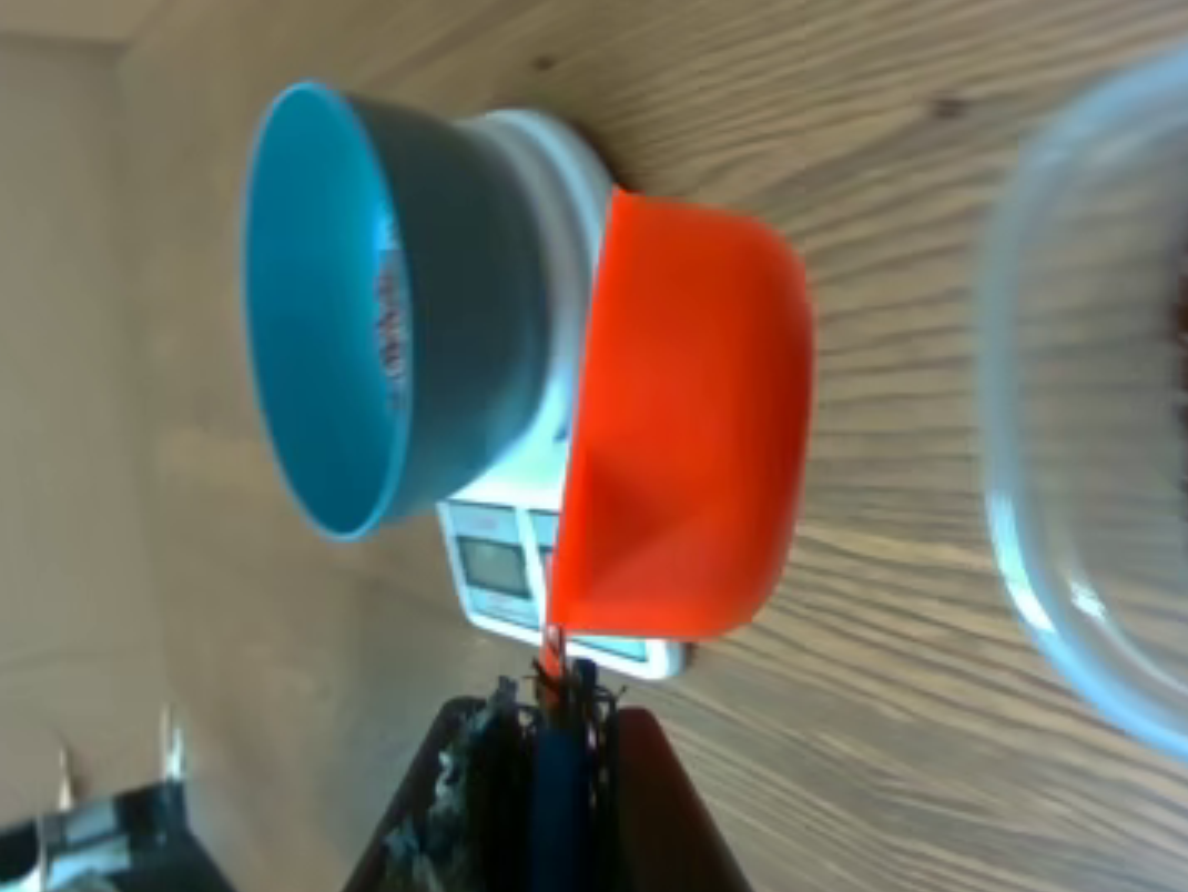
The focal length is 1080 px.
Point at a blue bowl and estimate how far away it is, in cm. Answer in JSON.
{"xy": [427, 407], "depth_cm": 34.0}
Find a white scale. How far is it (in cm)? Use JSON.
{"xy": [500, 517], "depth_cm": 46.0}
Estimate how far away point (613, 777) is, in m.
0.077
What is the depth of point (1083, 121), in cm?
18.0
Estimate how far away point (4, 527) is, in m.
1.017
